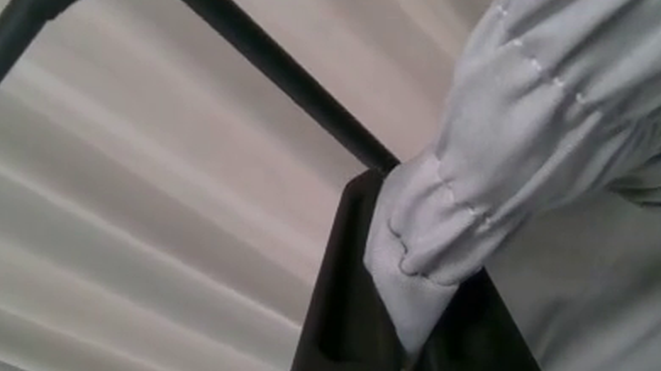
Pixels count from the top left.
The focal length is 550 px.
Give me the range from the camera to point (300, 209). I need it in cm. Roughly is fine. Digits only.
136
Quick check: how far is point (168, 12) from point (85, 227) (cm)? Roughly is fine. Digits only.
56
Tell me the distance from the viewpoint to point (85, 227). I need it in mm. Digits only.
1284
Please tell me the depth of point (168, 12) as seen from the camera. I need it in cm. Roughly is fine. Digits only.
103
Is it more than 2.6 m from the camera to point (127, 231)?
Nope
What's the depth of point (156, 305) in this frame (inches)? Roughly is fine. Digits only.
57
